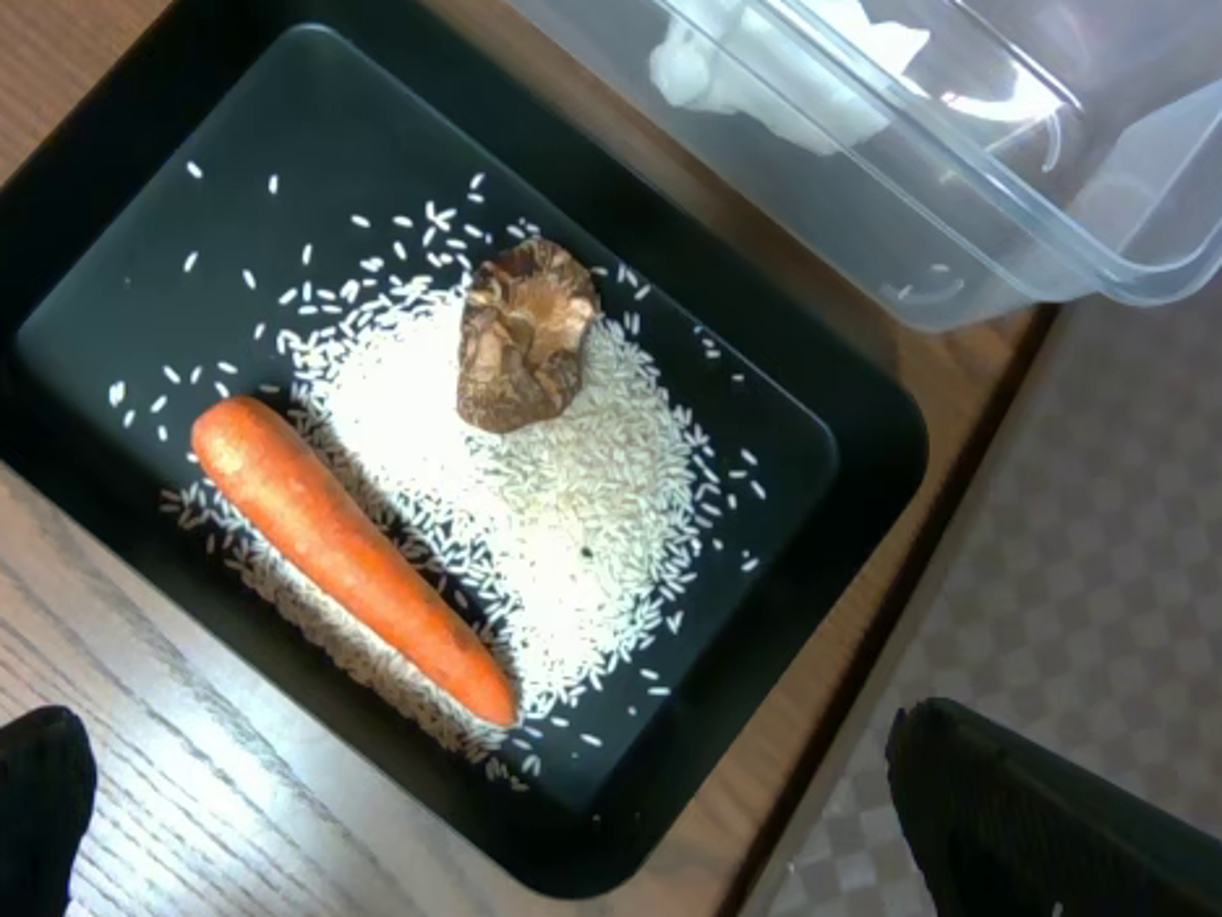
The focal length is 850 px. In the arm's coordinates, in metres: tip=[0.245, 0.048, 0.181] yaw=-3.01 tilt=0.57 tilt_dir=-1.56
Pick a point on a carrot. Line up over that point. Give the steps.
Carrot: at (270, 476)
Spot straight below the gripper: (446, 613)
Gap right in the image ≈ -0.053 m
Gap up in the image ≈ 0.041 m
Image right, in the arm's axes = (cos(yaw), sin(yaw)) = (cos(-3.01), sin(-3.01)) = (-0.991, -0.131)
Image up, in the arm's axes = (-sin(yaw), cos(yaw)) = (0.131, -0.991)
Move = gap right · image right + gap up · image up = -0.053 · (-0.991, -0.131) + 0.041 · (0.131, -0.991) = (0.058, -0.034) m
Target = tip + move = (0.245, 0.048) + (0.058, -0.034) = (0.303, 0.014) m
Distance to move = √(0.058² + (-0.034)²) = 0.067 m
Lined up before the move (within 0.02 m)? 0.067 ≥ 0.02, so no
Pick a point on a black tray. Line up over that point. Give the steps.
Black tray: at (56, 306)
Spot straight below the gripper: (446, 613)
Gap right in the image ≈ -0.132 m
Gap up in the image ≈ 0.099 m
Image right, in the arm's axes = (cos(yaw), sin(yaw)) = (cos(-3.01), sin(-3.01)) = (-0.991, -0.131)
Image up, in the arm's axes = (-sin(yaw), cos(yaw)) = (0.131, -0.991)
Move = gap right · image right + gap up · image up = -0.132 · (-0.991, -0.131) + 0.099 · (0.131, -0.991) = (0.144, -0.081) m
Target = tip + move = (0.245, 0.048) + (0.144, -0.081) = (0.389, -0.033) m
Distance to move = √(0.144² + (-0.081)²) = 0.165 m
Lined up before the move (within 0.02 m)? 0.165 ≥ 0.02, so no
